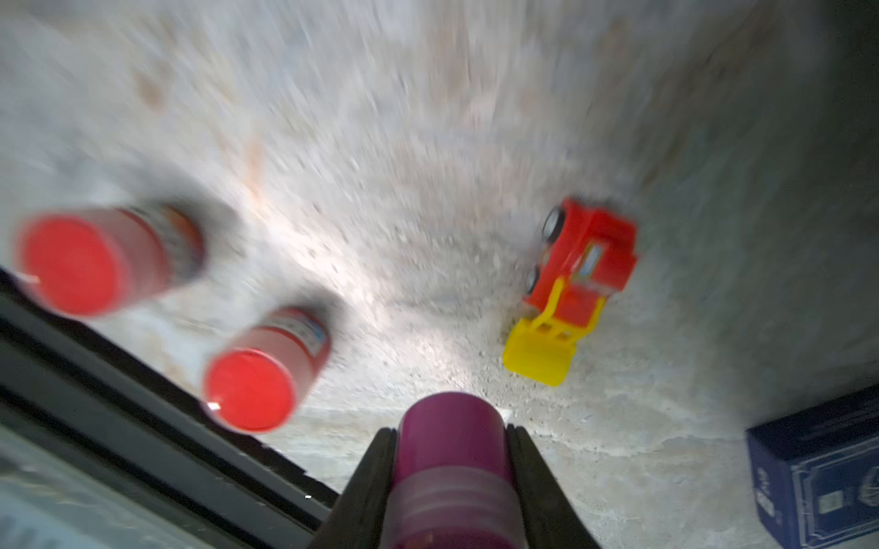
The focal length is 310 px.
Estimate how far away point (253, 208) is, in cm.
12.4
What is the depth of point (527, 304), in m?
0.138
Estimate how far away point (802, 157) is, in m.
0.127
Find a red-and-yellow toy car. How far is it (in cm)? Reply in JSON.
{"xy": [584, 269], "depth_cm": 10.6}
